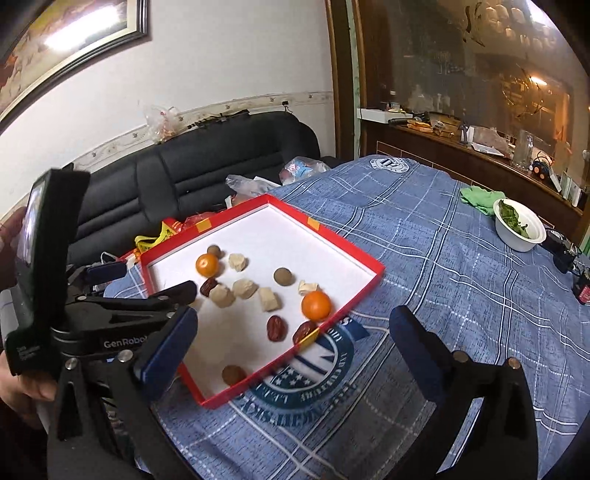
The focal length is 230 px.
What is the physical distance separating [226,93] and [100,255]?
1.12 m

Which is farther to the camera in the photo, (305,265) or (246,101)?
(246,101)

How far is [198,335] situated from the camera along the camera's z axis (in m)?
0.23

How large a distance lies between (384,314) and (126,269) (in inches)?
11.19

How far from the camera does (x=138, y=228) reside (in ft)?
2.99

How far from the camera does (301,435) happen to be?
0.14 m

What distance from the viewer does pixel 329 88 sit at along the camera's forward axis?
4.408 feet

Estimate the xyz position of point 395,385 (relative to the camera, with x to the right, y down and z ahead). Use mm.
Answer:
(97, 134, 168)

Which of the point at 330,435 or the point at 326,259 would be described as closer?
the point at 330,435

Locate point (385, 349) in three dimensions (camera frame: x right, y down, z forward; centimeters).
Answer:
(9.0, 10.2, 19.0)

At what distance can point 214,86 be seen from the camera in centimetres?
102.3

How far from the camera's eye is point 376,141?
1044 mm

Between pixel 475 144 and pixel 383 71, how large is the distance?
682 mm

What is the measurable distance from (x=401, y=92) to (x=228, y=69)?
991 millimetres

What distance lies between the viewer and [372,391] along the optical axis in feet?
0.55

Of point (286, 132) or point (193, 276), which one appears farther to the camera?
point (286, 132)

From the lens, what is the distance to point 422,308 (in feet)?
0.76

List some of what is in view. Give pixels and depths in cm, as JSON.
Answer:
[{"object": "green cloth", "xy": [480, 197], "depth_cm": 41.3}]
